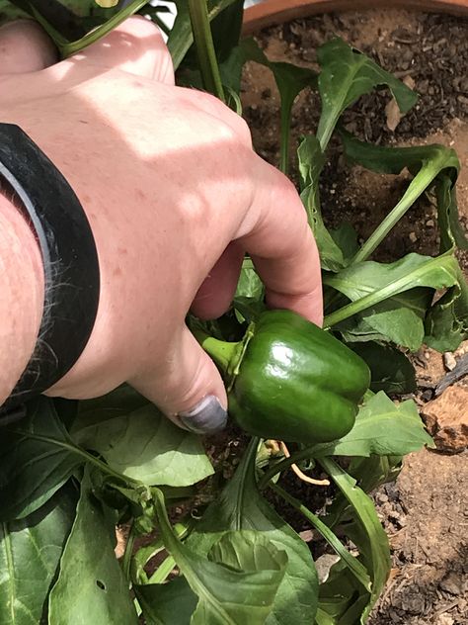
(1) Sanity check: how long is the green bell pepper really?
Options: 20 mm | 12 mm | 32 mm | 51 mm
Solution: 51 mm
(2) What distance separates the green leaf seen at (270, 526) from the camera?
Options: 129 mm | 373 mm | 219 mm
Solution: 373 mm
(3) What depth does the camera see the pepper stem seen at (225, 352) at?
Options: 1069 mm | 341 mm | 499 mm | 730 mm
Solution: 341 mm
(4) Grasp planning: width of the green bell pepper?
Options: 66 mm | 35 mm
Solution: 35 mm
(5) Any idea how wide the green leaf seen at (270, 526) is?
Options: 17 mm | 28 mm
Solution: 28 mm
